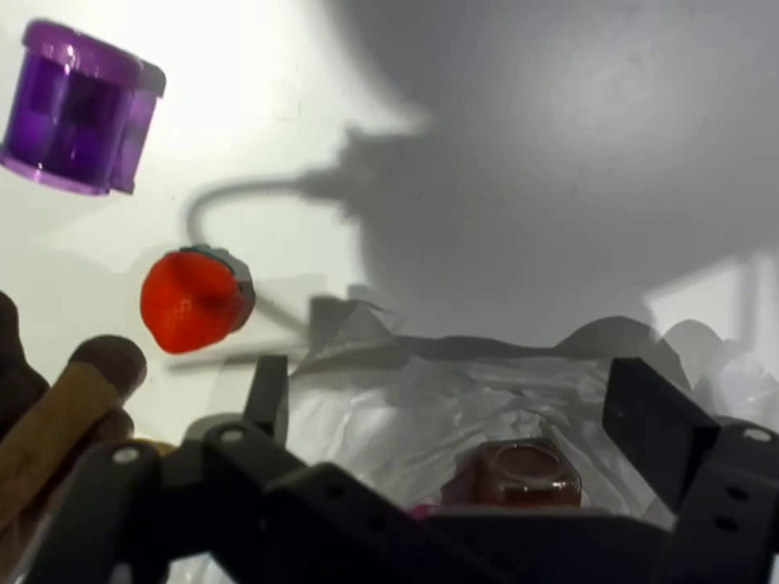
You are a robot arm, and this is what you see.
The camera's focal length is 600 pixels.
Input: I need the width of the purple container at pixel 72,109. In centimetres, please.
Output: I'd put it at 5.7 centimetres.
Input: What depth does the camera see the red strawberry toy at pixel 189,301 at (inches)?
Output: Somewhere near 10.3 inches.
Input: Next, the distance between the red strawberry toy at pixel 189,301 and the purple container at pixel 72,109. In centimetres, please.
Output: That's roughly 9.0 centimetres.
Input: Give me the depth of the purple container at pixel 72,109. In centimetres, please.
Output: 23.5 centimetres, roughly.
